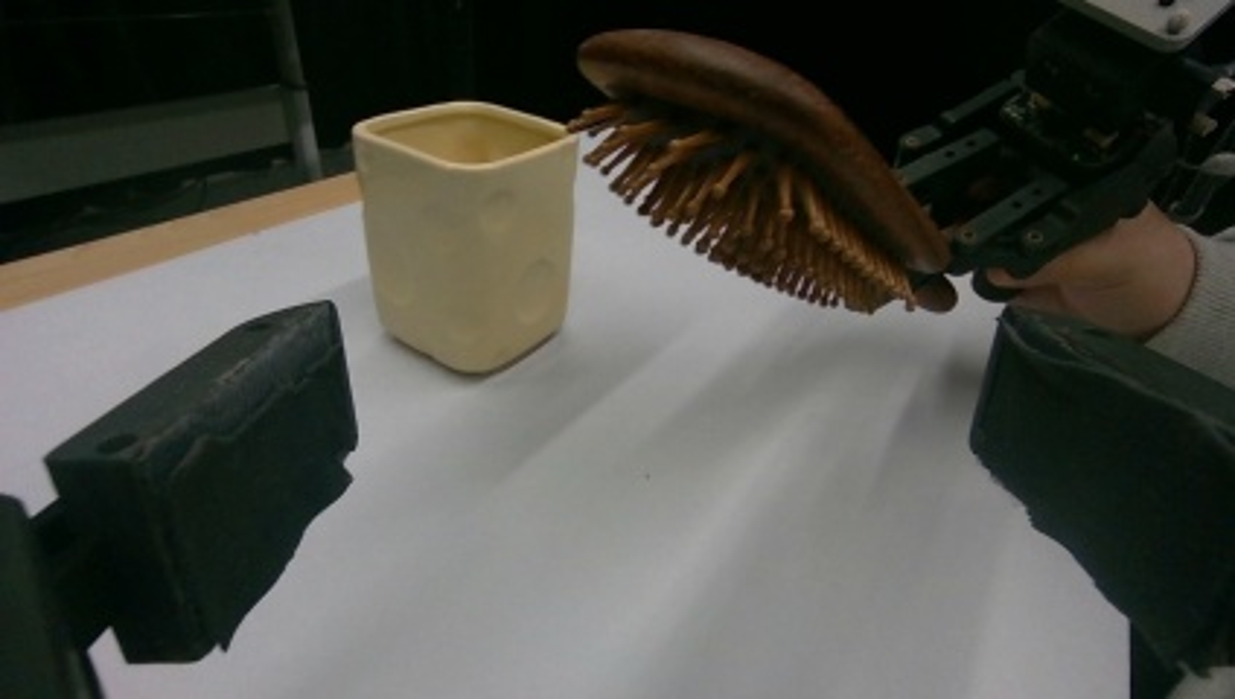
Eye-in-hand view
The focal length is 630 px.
A gripper closing on the cup at (467, 231) needs an opening of about 0.10 m.
The camera depth at the cup at (467, 231) is 0.26 m.
At full length, the cup at (467, 231) measures close to 0.14 m.
